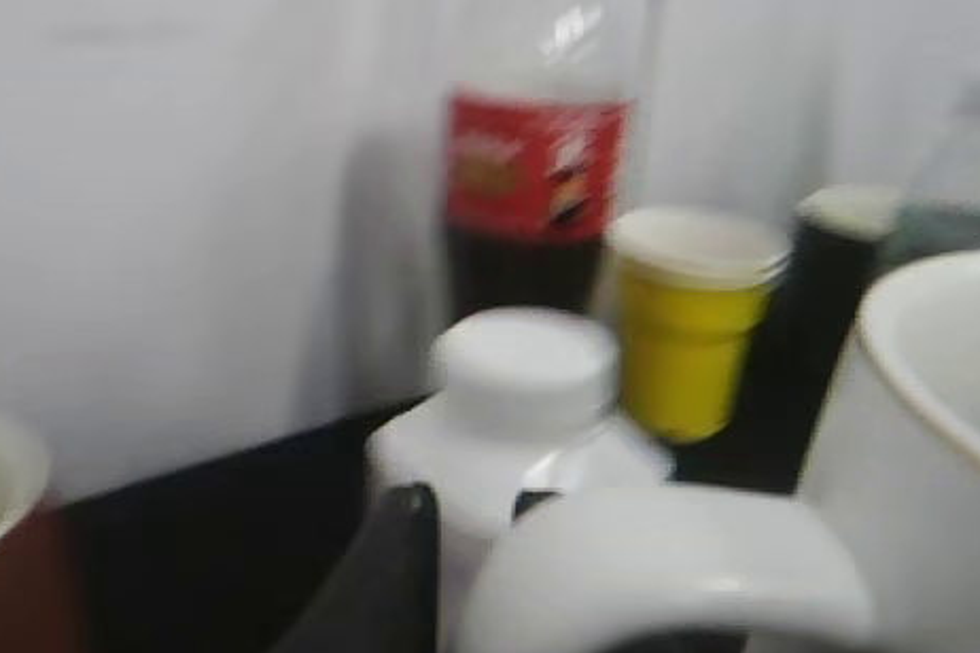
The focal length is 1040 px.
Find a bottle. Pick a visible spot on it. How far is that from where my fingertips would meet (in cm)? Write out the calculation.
Where the fingertips would meet: pixel (467, 557), depth ≈ 12.0 cm
Bottle: pixel (539, 111), depth ≈ 33.3 cm
Ahead = object depth − fingertip depth = 33.3 − 12.0 = 21.3 cm
Right of the fingertips ≈ 2.7 cm
Down from the fingertips ≈ -8.7 cm
Distance = √(ahead² + right² + down²) = √(21.3² + 2.7² + (-8.7)²) = 23.2 cm
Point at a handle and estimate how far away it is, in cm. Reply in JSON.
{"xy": [609, 567], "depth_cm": 7.5}
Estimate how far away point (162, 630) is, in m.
0.31
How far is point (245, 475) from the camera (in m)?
0.39
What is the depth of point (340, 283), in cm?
41.2
